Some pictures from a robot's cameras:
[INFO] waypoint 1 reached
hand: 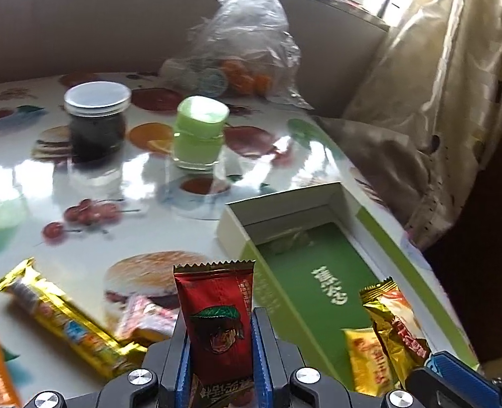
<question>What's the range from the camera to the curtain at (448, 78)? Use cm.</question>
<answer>about 52 centimeters</answer>
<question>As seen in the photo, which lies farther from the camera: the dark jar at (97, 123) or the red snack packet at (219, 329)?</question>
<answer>the dark jar</answer>
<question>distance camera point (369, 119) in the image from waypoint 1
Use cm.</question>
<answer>about 70 centimeters</answer>
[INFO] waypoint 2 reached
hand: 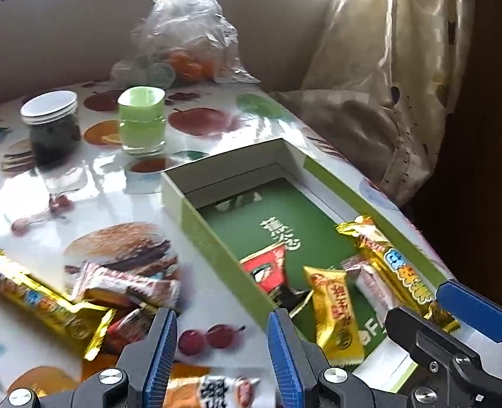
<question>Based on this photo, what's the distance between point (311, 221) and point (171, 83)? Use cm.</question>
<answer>about 34 centimeters</answer>
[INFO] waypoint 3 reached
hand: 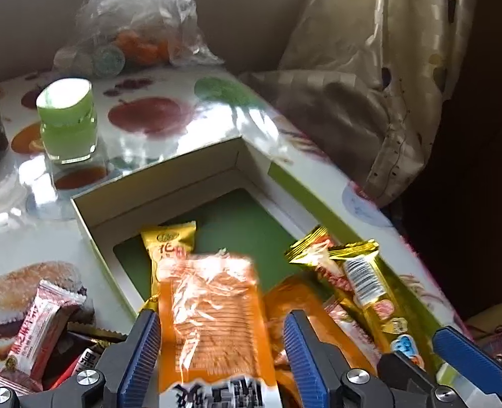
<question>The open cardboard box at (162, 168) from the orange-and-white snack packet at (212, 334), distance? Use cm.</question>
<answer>about 14 centimeters</answer>
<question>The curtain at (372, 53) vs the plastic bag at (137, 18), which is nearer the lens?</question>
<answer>the plastic bag</answer>
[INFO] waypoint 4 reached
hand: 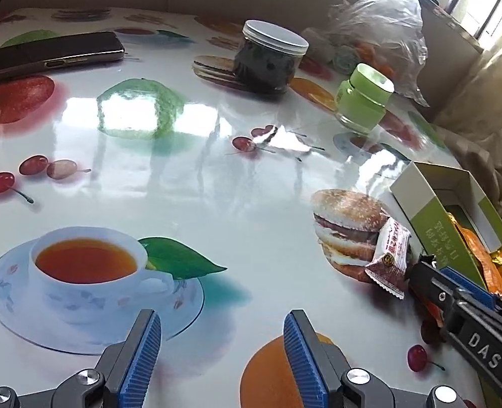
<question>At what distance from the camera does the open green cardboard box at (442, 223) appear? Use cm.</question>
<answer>about 22 centimeters</answer>
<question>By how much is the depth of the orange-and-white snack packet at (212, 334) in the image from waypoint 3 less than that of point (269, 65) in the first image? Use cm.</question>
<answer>31 centimeters</answer>
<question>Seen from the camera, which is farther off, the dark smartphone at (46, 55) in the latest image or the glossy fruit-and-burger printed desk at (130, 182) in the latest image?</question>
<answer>the dark smartphone</answer>
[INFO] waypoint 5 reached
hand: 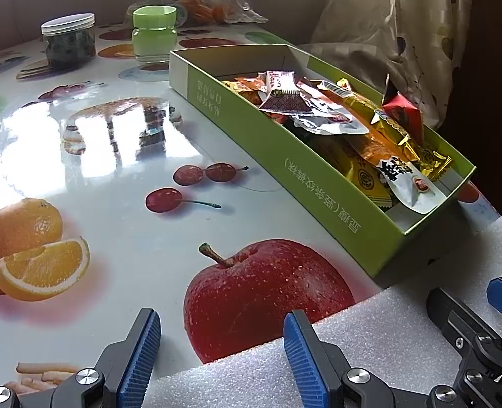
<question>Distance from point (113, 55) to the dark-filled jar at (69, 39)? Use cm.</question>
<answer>about 6 centimeters</answer>
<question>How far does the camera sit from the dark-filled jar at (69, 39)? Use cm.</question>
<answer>about 29 centimeters</answer>
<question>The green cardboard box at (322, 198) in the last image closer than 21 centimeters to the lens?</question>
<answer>yes</answer>
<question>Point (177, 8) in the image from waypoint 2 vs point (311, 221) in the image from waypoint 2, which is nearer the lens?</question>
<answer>point (311, 221) in the image from waypoint 2</answer>
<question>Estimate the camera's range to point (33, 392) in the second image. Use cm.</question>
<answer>about 6 centimeters</answer>
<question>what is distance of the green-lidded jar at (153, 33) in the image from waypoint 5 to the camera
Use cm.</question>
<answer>about 30 centimeters</answer>
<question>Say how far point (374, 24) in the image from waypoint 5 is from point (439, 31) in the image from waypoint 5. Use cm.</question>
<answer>about 18 centimeters</answer>
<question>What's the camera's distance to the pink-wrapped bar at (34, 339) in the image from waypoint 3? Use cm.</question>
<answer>about 12 centimeters</answer>
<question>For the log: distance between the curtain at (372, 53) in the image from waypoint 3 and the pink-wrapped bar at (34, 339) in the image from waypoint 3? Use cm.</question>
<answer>about 67 centimeters</answer>
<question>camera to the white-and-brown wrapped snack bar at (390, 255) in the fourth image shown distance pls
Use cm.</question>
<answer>about 18 centimeters</answer>
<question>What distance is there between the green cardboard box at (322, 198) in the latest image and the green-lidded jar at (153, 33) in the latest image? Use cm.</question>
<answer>about 28 centimeters</answer>
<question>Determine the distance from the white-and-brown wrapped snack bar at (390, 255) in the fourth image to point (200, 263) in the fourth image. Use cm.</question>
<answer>about 12 centimeters</answer>
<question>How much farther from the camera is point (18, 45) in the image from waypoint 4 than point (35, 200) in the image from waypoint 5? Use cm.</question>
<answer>8 centimeters</answer>
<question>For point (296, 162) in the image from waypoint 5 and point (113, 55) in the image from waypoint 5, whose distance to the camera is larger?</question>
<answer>point (113, 55) in the image from waypoint 5</answer>
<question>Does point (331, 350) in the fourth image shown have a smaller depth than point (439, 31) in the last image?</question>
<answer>yes</answer>
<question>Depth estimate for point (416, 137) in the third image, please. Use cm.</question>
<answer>about 54 centimeters</answer>
